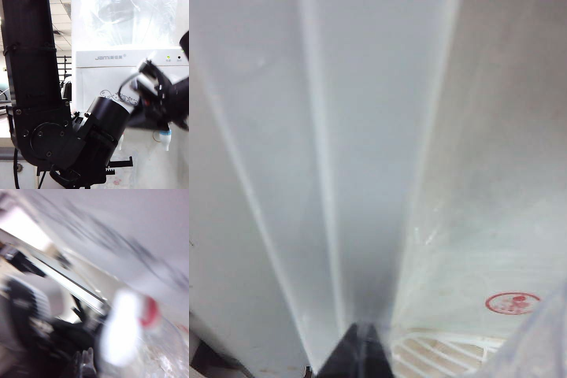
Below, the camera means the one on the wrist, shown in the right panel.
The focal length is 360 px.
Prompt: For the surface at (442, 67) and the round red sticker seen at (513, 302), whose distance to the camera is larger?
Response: the round red sticker seen at (513, 302)

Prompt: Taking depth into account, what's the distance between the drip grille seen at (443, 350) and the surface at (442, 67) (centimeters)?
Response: 16.6 cm

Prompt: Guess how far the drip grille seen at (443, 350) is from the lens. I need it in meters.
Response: 0.199 m

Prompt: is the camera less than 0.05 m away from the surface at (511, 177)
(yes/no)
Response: no

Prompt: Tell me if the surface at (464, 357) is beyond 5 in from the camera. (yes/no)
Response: yes

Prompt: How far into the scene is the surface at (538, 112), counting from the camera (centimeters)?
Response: 8.9 cm

